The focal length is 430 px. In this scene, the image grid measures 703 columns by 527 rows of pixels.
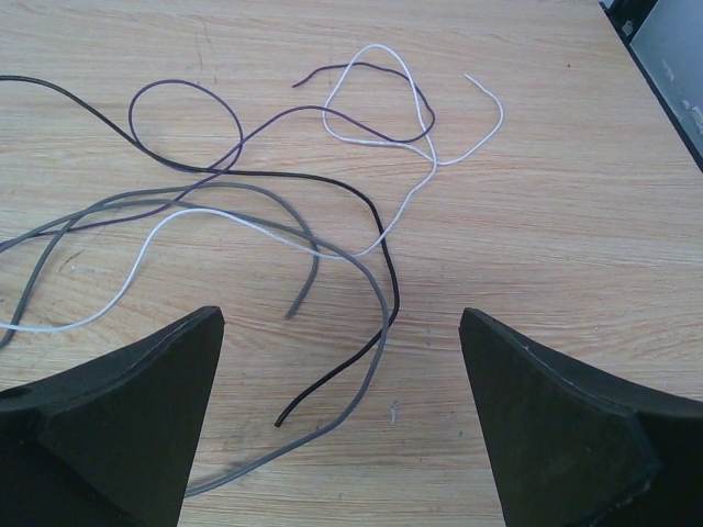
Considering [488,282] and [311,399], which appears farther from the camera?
[488,282]

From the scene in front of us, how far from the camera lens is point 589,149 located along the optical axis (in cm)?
30.9

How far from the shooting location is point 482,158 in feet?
0.980

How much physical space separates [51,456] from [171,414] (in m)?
0.043

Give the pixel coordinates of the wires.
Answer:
[379,236]

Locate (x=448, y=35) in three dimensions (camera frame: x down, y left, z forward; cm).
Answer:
(-20.3, -8.3, 37.7)

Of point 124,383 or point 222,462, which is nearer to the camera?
point 124,383

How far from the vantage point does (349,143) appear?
0.300 m

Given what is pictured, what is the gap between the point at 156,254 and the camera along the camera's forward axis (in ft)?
0.800

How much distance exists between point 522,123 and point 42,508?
340mm

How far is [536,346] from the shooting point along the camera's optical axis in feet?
0.344

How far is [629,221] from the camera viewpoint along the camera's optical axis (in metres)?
0.275

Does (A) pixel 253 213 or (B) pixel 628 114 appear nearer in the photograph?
(A) pixel 253 213

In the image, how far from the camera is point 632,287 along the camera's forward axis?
0.249m

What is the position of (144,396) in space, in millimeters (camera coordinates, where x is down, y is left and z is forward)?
(29, 46, 94)

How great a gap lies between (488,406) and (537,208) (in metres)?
0.191

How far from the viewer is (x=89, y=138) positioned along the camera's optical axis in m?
0.289
